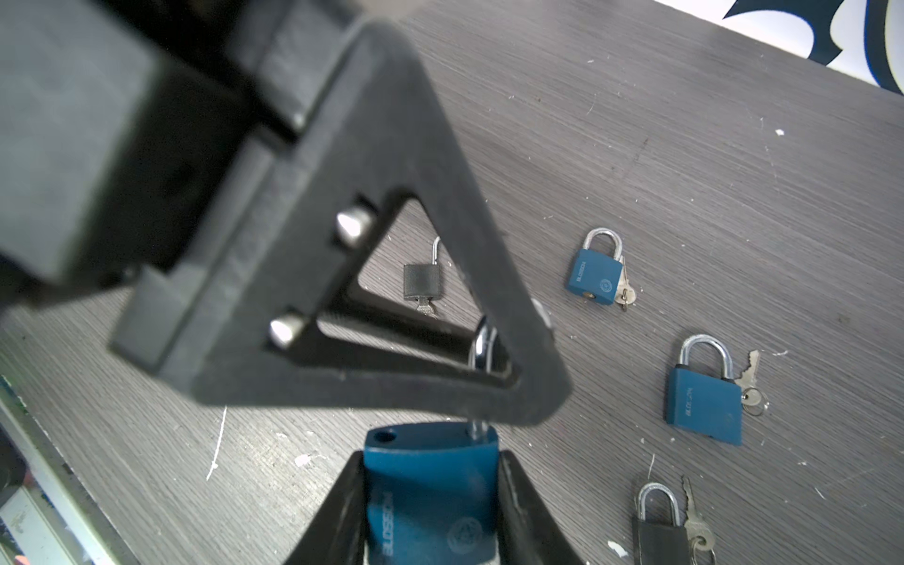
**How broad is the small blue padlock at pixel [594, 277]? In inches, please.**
Around 1.5 inches.

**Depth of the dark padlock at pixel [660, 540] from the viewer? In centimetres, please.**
Around 20.5 centimetres.

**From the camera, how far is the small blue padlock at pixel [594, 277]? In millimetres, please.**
Around 260 millimetres.

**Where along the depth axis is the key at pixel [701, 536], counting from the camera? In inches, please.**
Around 8.3 inches.

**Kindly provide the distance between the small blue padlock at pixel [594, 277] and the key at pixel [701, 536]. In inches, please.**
Around 7.0 inches.

